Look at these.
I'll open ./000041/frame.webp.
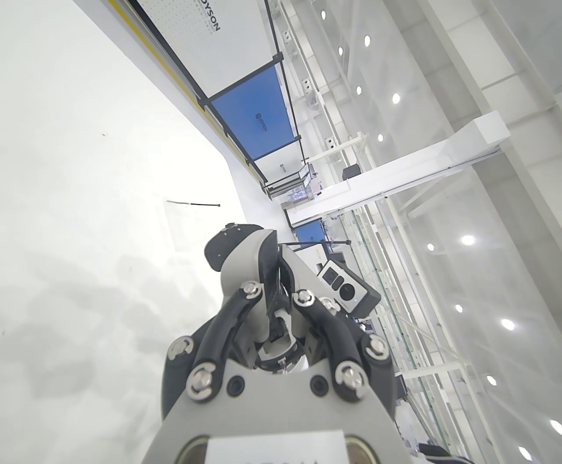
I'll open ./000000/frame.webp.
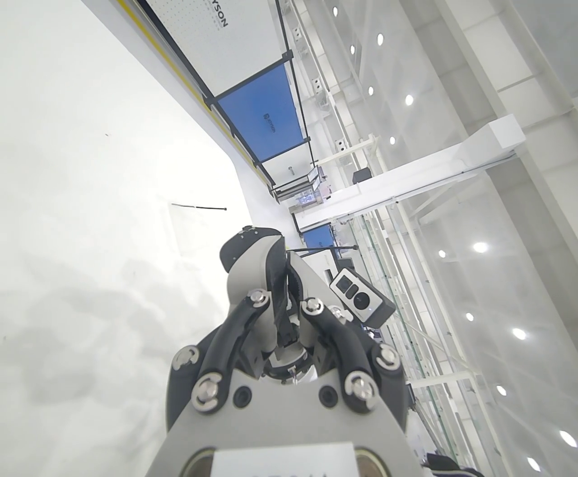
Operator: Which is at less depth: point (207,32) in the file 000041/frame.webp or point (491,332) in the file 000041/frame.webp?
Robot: point (207,32) in the file 000041/frame.webp
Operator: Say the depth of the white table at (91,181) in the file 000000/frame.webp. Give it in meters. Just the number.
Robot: 0.21
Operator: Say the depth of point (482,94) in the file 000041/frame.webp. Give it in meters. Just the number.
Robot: 2.27
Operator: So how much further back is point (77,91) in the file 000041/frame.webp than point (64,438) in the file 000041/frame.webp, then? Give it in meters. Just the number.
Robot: 0.10
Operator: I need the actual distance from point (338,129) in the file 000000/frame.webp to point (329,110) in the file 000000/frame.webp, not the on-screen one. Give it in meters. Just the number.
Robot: 0.50
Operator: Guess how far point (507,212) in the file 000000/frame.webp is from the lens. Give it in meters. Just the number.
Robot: 2.74
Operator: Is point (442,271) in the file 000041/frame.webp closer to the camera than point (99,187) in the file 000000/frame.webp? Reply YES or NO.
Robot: NO
